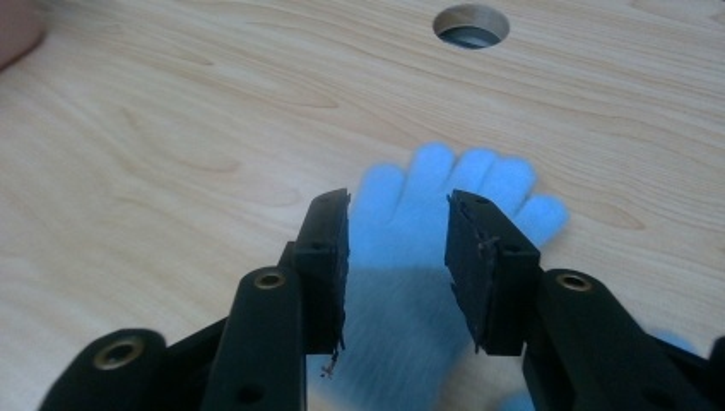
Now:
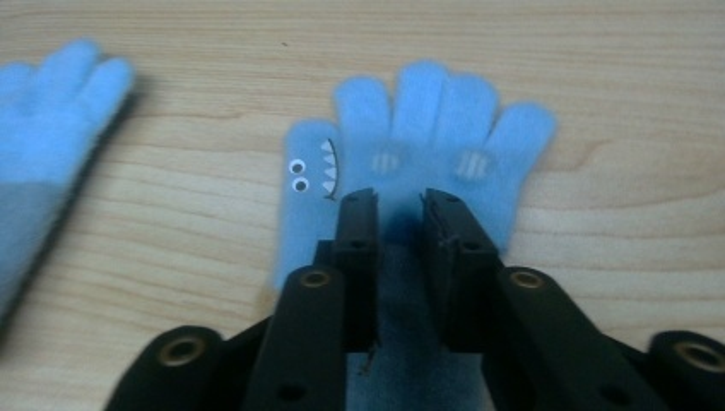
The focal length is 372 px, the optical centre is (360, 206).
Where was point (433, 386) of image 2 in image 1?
moved
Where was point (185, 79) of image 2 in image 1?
hidden
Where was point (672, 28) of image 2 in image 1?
out of view
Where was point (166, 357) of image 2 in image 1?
on the gripper
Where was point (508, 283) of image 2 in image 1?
on the gripper
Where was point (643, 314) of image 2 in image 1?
out of view
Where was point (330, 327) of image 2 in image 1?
on the gripper
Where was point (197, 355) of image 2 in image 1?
on the gripper
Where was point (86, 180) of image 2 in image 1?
out of view
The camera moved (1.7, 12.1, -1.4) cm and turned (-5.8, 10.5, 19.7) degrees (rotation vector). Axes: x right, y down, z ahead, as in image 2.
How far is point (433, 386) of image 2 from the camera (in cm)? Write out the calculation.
In image 1: it moved, so can't triangulate
Depth ≈ 8.3 cm
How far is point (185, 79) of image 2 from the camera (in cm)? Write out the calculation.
In image 1: hidden, so can't triangulate
Depth ≈ 15.7 cm
